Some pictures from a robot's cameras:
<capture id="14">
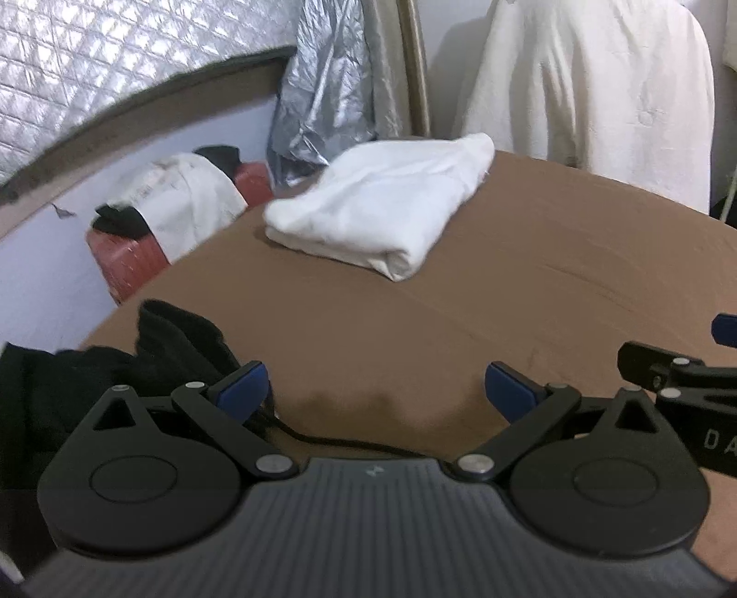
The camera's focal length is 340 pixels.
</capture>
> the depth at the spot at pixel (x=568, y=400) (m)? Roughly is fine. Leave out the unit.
0.09
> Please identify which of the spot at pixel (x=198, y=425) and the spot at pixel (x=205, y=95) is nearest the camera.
spot at pixel (x=198, y=425)
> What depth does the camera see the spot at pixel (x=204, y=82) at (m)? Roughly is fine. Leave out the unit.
0.74
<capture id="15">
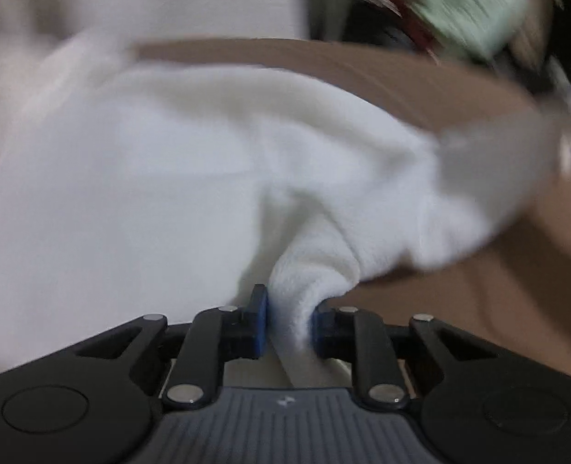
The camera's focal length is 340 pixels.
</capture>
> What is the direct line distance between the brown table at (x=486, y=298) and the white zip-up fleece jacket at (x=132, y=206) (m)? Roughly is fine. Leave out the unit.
0.24
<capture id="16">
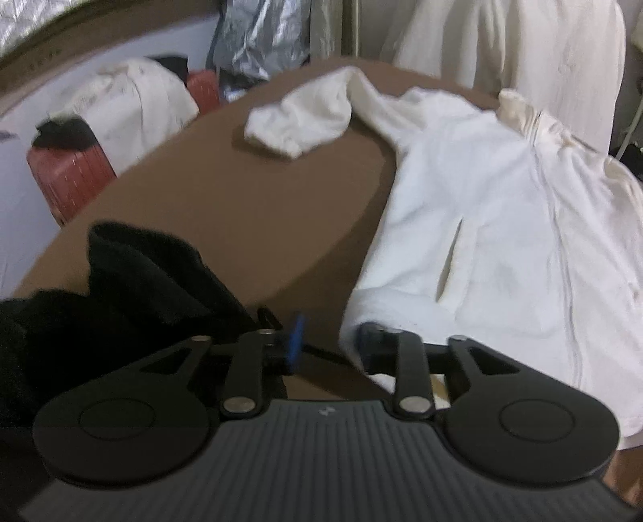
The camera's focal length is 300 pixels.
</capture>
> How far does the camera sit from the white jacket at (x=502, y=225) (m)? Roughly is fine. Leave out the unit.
0.33
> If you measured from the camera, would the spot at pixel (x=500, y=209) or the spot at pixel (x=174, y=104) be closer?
spot at pixel (x=500, y=209)
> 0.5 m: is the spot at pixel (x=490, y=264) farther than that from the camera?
No
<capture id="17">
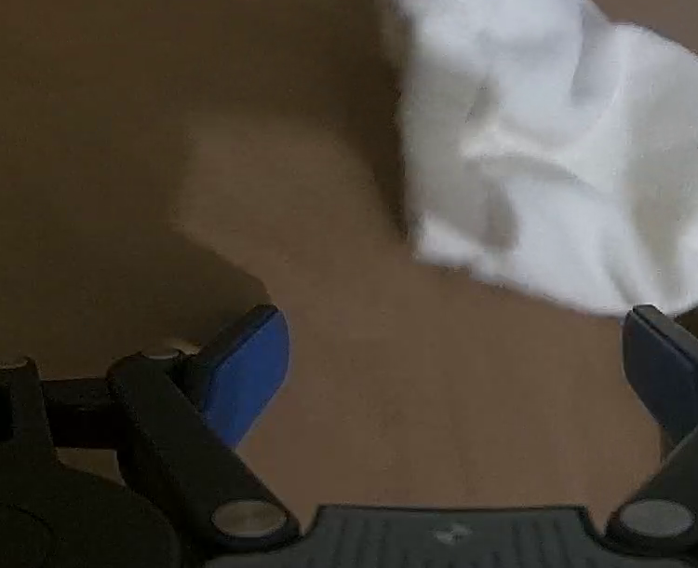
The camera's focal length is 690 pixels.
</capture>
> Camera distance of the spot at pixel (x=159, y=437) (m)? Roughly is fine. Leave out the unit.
0.08
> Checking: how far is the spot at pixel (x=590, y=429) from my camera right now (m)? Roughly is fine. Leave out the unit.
0.21
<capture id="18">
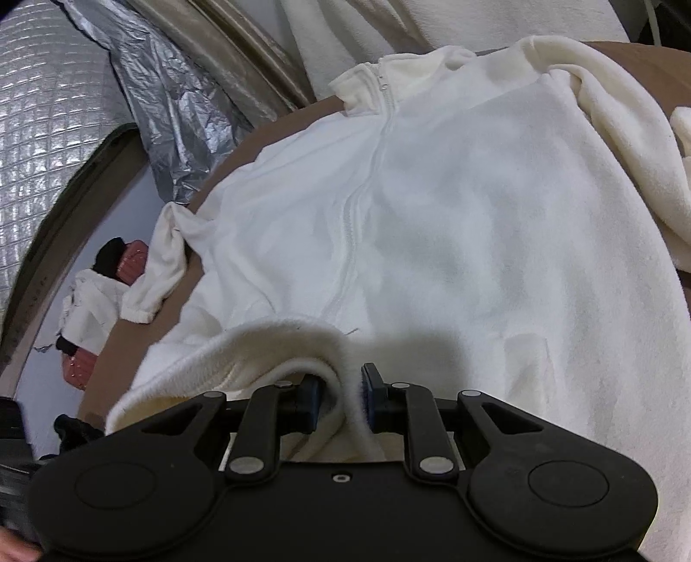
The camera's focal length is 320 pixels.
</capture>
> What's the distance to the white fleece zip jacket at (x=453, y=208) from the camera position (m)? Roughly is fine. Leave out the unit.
0.20
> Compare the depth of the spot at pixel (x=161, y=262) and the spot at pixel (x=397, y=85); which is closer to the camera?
spot at pixel (x=397, y=85)
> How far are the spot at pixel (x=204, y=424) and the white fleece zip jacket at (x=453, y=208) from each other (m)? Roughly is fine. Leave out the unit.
0.20
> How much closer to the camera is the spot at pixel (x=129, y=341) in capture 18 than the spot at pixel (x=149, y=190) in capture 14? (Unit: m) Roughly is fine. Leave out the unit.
0.08
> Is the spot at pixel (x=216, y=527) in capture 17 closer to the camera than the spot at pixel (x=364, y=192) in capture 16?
Yes
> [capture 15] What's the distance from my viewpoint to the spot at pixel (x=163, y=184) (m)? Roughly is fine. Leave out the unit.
0.20
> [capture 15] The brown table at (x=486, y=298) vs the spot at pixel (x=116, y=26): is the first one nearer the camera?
Yes
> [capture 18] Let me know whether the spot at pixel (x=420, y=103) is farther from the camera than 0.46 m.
No
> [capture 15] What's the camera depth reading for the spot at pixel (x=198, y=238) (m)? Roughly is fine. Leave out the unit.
0.18
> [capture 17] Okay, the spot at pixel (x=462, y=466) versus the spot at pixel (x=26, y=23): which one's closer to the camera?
spot at pixel (x=26, y=23)
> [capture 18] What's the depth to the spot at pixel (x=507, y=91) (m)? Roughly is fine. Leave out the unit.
0.23
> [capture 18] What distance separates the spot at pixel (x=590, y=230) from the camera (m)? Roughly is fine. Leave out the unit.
0.14
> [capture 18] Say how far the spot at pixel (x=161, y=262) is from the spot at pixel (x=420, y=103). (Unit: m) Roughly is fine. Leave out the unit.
0.45
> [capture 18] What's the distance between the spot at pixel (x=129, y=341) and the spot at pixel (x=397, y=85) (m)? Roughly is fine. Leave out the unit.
0.57
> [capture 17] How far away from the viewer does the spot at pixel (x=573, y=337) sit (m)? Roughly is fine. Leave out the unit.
0.21
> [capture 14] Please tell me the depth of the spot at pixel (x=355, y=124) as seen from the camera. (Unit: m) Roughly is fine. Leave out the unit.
1.12
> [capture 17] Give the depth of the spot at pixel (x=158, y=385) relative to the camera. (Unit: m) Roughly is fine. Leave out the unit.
0.09
